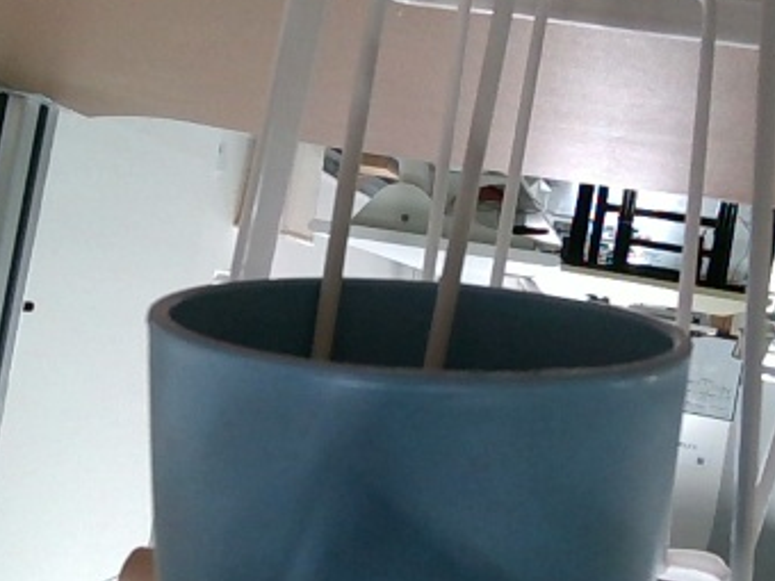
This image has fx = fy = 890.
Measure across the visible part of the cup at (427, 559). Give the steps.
Real size ≈ 6.2 cm
Opposite edges: (158, 559), (657, 559)
Size in the image = 657 − 158 = 499 px
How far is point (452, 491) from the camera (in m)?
0.093
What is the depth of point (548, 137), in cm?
45.8
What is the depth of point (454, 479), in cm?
9.2
